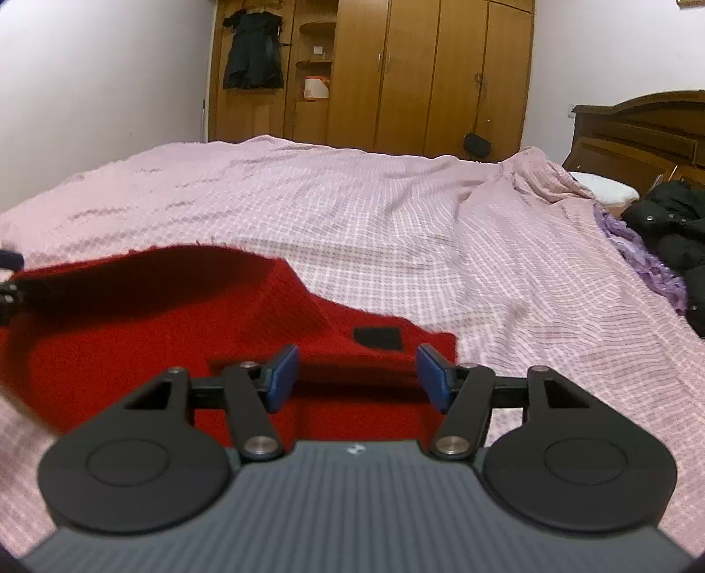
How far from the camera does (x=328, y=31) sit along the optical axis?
7.815ft

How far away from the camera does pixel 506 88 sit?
2.10 m

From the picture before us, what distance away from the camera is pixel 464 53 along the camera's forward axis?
6.624ft

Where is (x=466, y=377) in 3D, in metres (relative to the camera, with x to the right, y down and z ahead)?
(0.031, 0.030, 0.089)

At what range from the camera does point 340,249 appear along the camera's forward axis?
39.6cm

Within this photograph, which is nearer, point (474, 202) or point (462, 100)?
point (474, 202)

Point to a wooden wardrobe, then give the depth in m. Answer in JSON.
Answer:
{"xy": [396, 74], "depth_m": 2.167}

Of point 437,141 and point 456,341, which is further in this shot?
point 437,141

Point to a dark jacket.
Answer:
[674,238]

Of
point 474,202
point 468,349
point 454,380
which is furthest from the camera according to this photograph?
point 474,202

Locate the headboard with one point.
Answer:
(638, 128)

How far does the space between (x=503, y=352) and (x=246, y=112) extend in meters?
3.41

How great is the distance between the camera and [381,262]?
1.296ft

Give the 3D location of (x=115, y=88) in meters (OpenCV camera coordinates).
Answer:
(-1.759, -1.348, 1.594)

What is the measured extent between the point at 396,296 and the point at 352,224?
0.599ft

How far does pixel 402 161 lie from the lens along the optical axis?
1.13 meters

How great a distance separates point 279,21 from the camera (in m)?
2.43

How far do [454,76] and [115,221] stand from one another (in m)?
2.49

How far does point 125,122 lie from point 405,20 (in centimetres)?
227.0

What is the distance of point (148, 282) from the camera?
217 mm

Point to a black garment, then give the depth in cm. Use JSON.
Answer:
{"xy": [253, 48], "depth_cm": 242.6}

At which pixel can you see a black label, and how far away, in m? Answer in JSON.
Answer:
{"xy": [378, 338], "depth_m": 0.251}
